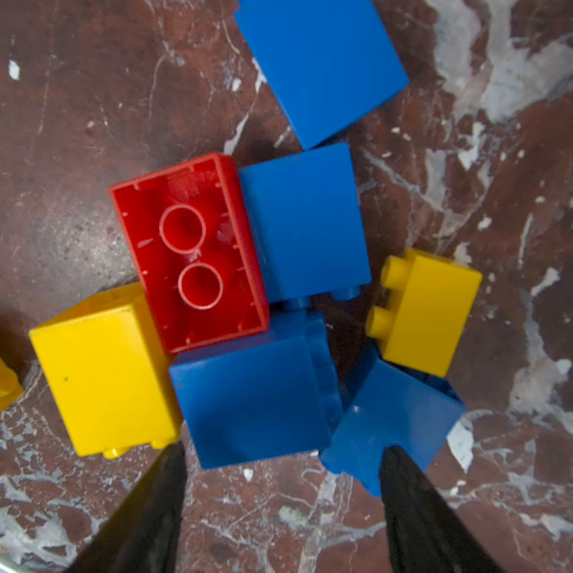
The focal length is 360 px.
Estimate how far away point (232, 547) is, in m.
0.148
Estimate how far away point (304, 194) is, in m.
0.102
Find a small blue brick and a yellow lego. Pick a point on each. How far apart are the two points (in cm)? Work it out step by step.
Small blue brick: at (299, 192), depth ≈ 10.2 cm
Yellow lego: at (420, 323), depth ≈ 10.7 cm
Offset in the image plane ≈ 5.1 cm
Depth offset = 10.7 − 10.2 = 0.5 cm
Total distance = √(offset in the image plane² + depth offset²) = √(5.1² + 0.5²) = 5.1 cm
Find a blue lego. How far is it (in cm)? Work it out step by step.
Location: (310, 25)
Edge pixels: (261, 68), (375, 9)
Apparent size = √((375 − 261)² + (68 − 9)²) = 128 px
Real size ≈ 3.2 cm
Distance from the camera = focal length × real size / apparent size = 360 × 3.2 / 128 = 9.0 cm
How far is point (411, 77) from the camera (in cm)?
10.8
